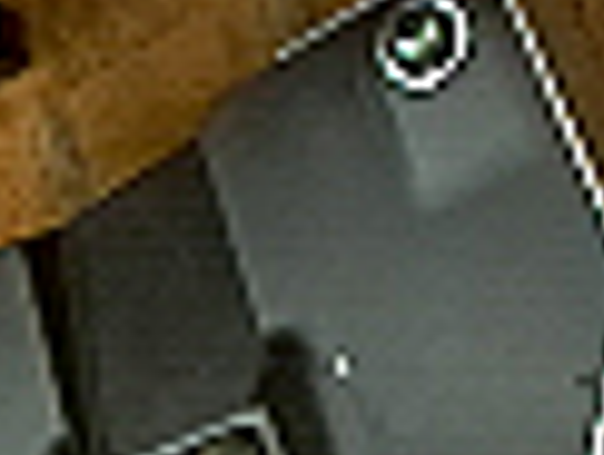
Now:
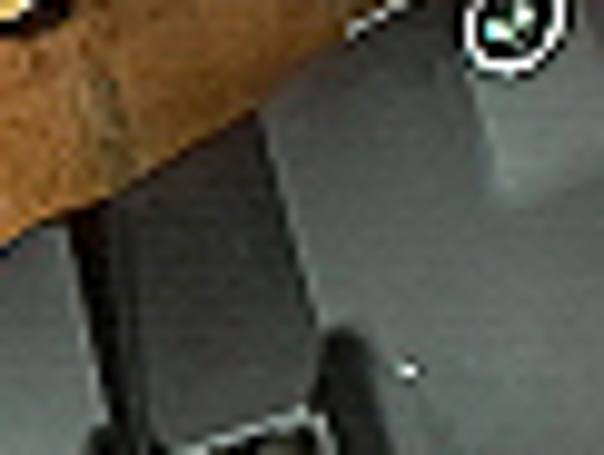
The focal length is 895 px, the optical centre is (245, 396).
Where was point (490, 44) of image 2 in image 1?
[401, 62]
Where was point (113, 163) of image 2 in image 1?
[72, 201]
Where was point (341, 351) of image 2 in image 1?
[281, 352]
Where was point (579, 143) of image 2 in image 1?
[487, 149]
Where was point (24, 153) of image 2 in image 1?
out of view
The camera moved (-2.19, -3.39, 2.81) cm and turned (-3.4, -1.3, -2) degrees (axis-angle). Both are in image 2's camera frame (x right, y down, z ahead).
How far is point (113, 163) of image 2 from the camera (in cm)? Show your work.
Match in image 1: (72, 201)
Lens distortion: small
Without the rotation = (72, 201) rotated by (3.4, 1.3, 2) degrees = (98, 140)
Shift in y = 140 - 163 = -23 px
Pixels from centre = 140 - 396 = -256 px
Depth = (focal length × move down - pixels from centre × move ahead) / shift = (895 × (-3.39) - (-256) × 2.81) / (-23) = (-3034.05 - (-719.36)) / (-23) = -2314.69 / (-23) = 100.6 cm
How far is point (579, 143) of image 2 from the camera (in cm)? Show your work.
Match in image 1: (487, 149)
Lens distortion: small
Without the rotation = (487, 149) rotated by (3.4, 1.3, 2) degrees = (523, 98)
Shift in x = 523 - 579 = -56 px
Pixels from centre = 523 - 245 = 278 px
Depth = (focal length × move right - pixels from centre × move ahead) / shift = (895 × (-2.19) - 278 × 2.81) / (-56) = (-1960.05 - 781.18) / (-56) = -2741.23 / (-56) = 49.0 cm
